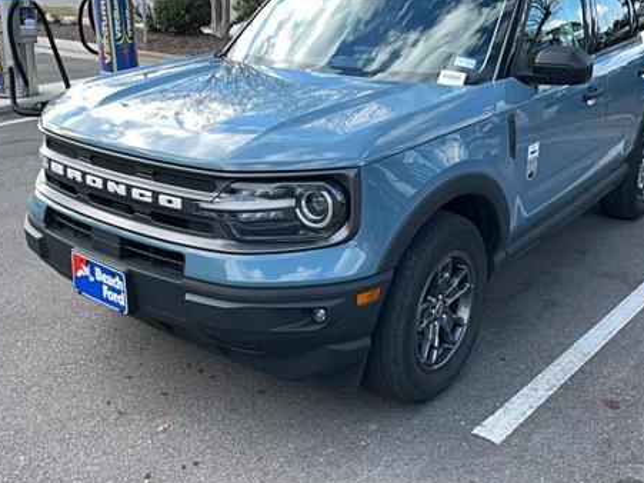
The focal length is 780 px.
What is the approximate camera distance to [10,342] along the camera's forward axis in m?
3.96

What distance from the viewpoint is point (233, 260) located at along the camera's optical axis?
2775mm

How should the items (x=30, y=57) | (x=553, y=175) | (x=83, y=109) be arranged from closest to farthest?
(x=83, y=109)
(x=553, y=175)
(x=30, y=57)

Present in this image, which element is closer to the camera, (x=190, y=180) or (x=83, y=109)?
(x=190, y=180)

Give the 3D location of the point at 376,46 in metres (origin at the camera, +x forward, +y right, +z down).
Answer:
(3.83, 0.27, -0.96)

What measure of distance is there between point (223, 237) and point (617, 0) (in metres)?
3.38

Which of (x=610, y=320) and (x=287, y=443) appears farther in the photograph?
(x=610, y=320)

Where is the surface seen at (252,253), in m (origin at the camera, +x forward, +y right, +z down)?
(2.79, -0.25, 0.04)

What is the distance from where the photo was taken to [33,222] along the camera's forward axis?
354cm

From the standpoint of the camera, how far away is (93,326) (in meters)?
4.10

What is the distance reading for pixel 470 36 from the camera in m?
3.70

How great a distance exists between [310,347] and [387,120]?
904mm

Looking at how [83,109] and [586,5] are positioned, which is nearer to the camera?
[83,109]

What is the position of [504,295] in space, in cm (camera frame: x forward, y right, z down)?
(450, 104, 30)

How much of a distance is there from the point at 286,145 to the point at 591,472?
168cm

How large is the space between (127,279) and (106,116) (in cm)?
73

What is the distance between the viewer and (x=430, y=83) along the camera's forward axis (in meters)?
3.52

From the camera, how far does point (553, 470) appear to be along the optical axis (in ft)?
9.87

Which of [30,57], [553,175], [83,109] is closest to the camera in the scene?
[83,109]

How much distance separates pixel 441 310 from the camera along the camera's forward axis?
11.1 feet

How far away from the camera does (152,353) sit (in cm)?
382

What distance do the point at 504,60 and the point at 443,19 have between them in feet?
1.32

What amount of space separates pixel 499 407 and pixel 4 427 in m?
2.07
